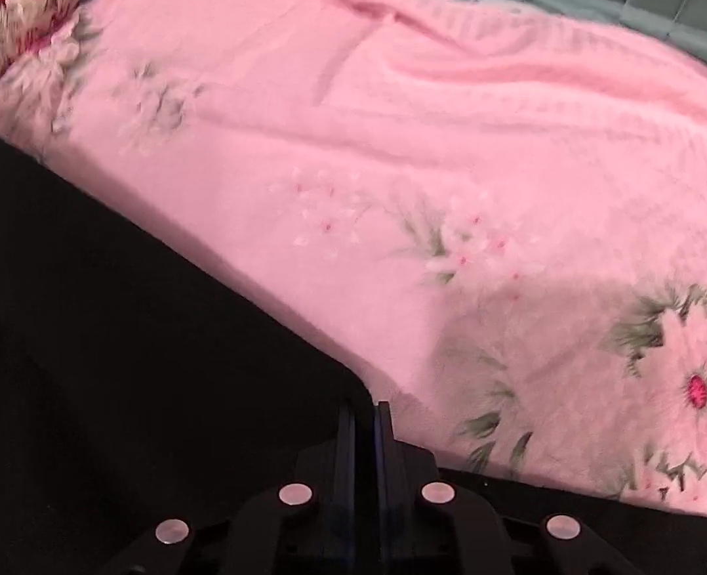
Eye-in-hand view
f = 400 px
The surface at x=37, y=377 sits 0.128 m from the camera.
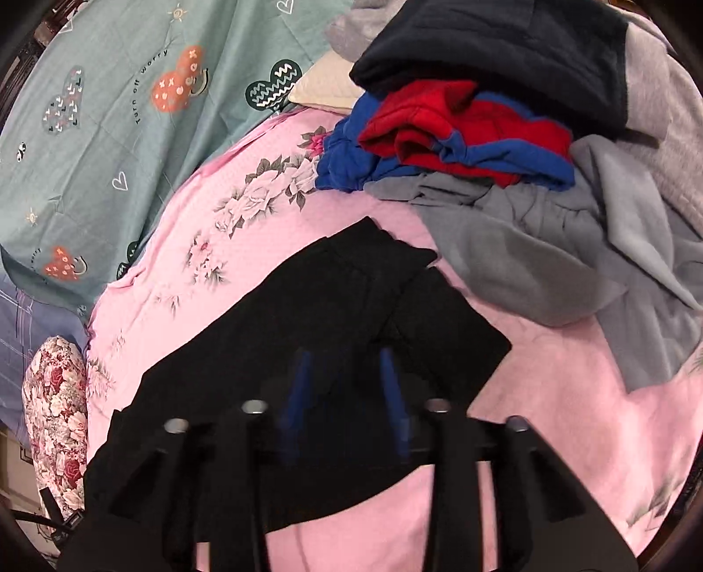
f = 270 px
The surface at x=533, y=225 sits 0.148 m from the camera.
